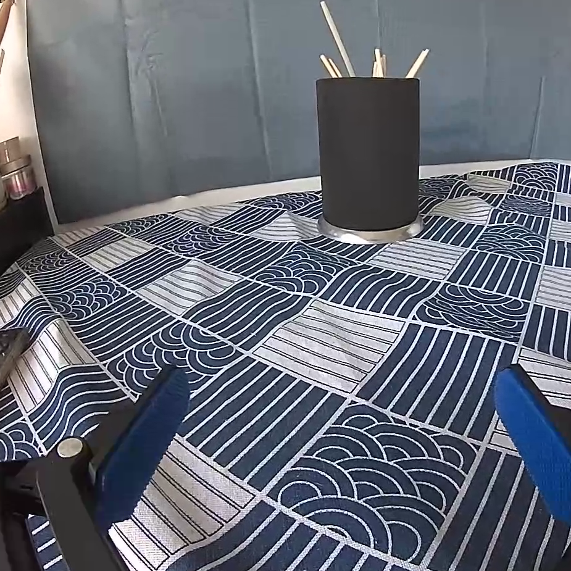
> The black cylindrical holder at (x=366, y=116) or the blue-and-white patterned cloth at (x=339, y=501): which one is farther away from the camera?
black cylindrical holder
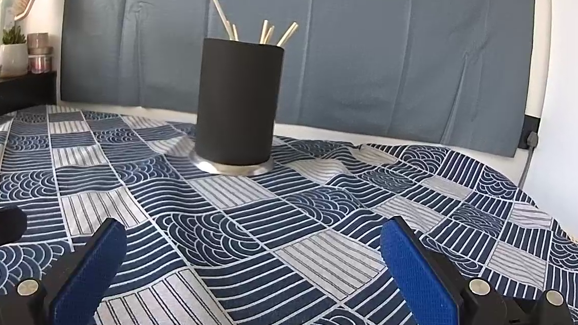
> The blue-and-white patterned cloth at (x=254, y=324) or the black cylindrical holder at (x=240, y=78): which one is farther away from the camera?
black cylindrical holder
